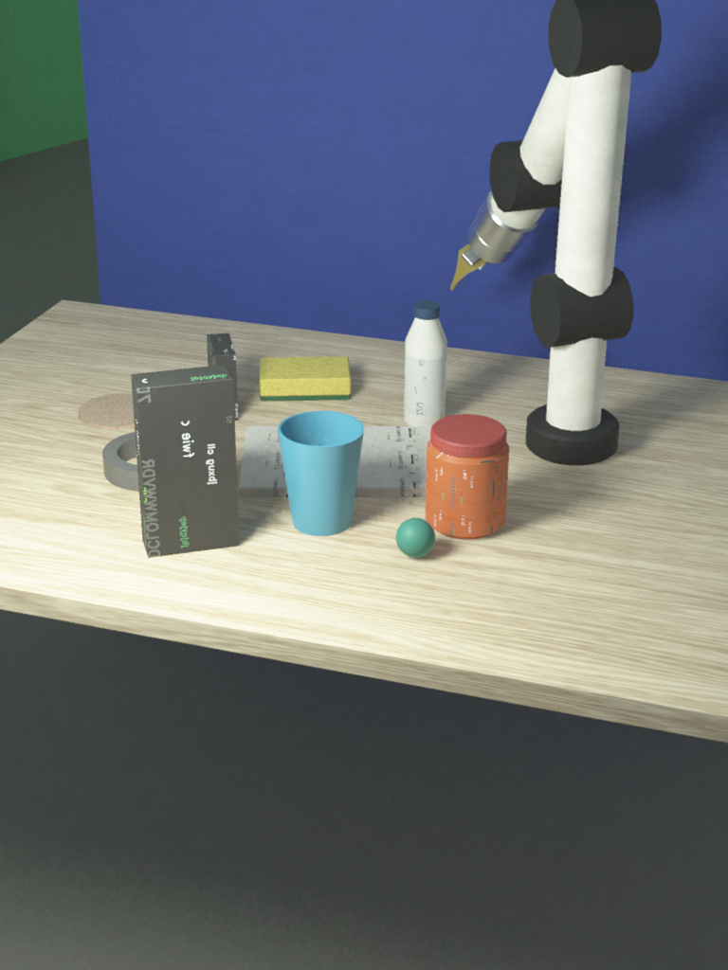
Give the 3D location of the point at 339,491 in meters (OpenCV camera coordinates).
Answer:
(-0.024, 0.006, 1.587)

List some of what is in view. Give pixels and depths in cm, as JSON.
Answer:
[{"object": "cup", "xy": [320, 469], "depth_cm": 156.6}, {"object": "box", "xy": [186, 459], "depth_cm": 153.3}]

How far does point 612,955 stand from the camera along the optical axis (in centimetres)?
192.1

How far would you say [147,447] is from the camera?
1516 mm

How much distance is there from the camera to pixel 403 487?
1.686 metres

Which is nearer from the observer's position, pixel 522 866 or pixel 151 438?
pixel 151 438

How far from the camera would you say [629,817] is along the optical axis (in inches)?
84.79

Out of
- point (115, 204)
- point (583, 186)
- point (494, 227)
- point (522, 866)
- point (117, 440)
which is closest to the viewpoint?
point (583, 186)

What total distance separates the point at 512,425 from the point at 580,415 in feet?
0.400

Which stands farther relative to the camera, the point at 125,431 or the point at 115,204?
the point at 115,204

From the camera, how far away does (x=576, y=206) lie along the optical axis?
5.399 ft

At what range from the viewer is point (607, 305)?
1.692 metres

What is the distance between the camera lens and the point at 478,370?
2.002 metres

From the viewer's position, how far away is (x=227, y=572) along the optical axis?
1546 mm

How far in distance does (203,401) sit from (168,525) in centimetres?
13.7

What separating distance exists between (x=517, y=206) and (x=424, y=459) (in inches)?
12.49

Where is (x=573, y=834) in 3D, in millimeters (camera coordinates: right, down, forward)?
(284, 473, 2123)

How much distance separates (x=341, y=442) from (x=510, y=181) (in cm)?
39.3
